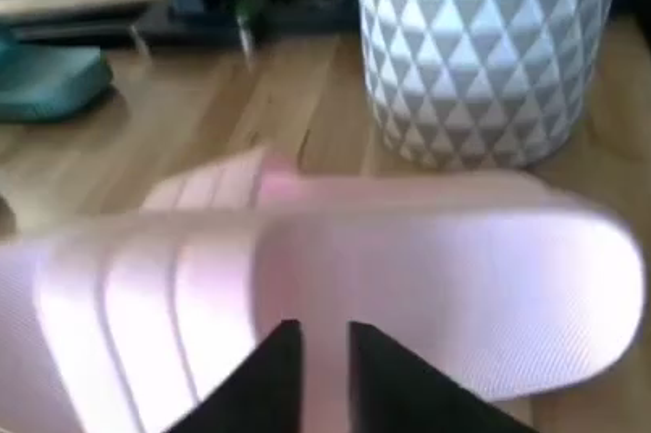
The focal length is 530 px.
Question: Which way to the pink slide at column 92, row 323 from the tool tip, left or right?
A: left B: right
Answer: A

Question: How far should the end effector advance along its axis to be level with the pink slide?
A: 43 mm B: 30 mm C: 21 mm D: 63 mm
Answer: A

